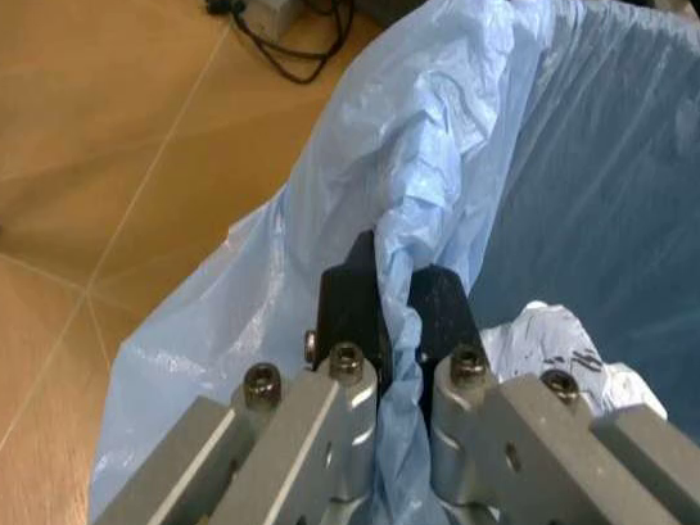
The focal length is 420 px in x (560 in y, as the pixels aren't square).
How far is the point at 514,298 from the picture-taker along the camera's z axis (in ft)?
0.735

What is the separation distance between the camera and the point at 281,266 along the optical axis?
15.6 centimetres

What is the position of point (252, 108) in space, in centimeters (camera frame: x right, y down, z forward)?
(-14.5, -17.2, 60.7)

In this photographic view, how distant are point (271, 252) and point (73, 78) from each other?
21.21 inches

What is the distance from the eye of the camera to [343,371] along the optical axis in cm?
8.9

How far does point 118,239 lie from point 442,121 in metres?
0.459

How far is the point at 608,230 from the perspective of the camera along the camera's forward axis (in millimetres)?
192

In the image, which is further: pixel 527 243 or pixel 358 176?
pixel 527 243

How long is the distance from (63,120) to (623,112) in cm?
58.9

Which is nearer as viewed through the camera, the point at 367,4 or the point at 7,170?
the point at 7,170

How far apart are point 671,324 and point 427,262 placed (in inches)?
6.22

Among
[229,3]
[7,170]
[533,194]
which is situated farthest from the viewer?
[229,3]

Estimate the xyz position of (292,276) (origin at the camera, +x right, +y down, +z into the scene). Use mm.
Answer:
(-22, 4, 154)

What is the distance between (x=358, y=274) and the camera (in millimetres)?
113

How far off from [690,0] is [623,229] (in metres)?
1.339

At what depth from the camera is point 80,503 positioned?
355mm

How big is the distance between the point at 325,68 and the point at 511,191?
56.4cm

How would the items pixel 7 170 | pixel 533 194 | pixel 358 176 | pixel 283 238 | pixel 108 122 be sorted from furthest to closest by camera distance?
1. pixel 108 122
2. pixel 7 170
3. pixel 533 194
4. pixel 283 238
5. pixel 358 176

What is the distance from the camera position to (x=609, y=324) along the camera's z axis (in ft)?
0.701

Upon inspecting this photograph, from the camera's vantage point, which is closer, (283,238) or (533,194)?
(283,238)

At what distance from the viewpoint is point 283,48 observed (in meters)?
0.675

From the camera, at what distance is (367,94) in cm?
11.3

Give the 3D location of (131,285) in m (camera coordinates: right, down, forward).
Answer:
(-0.238, 0.019, 0.446)
